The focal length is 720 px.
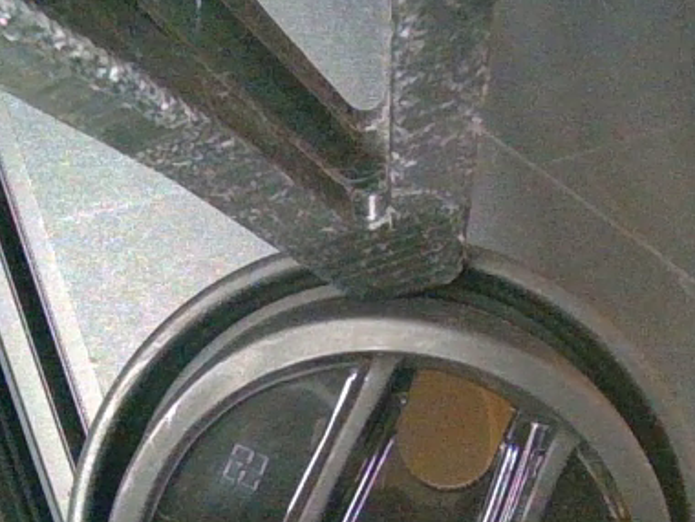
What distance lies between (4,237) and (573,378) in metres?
0.186

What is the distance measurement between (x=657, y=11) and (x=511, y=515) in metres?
0.176

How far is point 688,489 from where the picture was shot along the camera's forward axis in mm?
92

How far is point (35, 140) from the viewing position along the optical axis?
0.215 m

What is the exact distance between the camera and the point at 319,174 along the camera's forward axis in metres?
0.084

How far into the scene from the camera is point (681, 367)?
0.201 metres

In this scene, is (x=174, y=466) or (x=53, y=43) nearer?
(x=53, y=43)

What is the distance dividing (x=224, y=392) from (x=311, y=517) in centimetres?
1.8

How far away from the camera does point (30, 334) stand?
0.213 metres

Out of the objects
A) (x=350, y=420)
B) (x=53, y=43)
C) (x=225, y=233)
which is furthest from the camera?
(x=225, y=233)

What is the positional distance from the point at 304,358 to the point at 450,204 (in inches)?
0.96

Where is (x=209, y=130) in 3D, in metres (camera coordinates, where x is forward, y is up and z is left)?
(0.072, 0.013, 0.014)

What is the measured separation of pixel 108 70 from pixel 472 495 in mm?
61

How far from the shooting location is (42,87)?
66mm

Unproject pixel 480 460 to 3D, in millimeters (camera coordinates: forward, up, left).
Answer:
(85, -24, -16)

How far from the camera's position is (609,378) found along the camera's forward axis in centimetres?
9.6

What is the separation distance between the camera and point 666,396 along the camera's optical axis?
9.5 cm

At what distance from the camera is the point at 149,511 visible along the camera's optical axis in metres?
0.084

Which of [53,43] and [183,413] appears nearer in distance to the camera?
[53,43]

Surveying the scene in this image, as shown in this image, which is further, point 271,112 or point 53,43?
point 271,112

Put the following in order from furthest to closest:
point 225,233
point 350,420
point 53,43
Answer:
point 225,233
point 350,420
point 53,43

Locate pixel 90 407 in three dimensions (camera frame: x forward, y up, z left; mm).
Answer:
(210, -43, 76)
